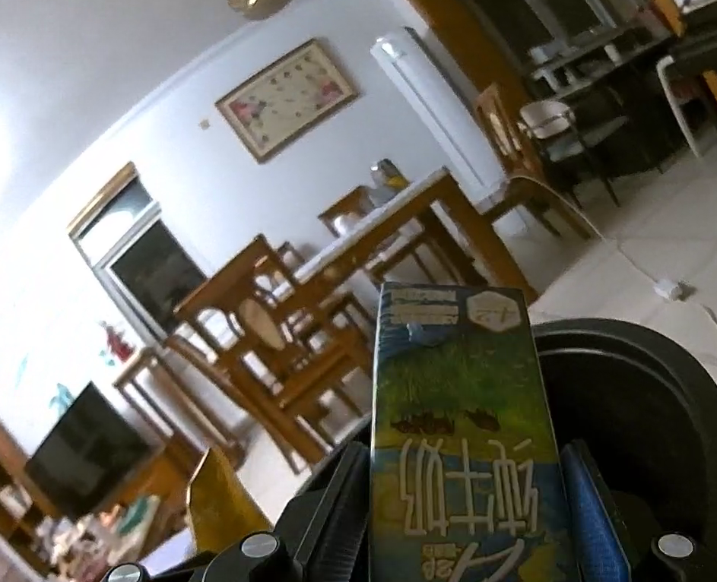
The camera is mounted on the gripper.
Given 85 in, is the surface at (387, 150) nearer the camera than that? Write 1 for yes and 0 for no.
0

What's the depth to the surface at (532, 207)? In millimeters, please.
About 2717 mm.

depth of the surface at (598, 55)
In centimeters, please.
About 305.3 cm.

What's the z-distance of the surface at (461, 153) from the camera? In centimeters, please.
About 330.4 cm.

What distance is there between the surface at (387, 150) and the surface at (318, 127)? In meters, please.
About 0.572 m.

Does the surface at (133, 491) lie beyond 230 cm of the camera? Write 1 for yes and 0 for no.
1

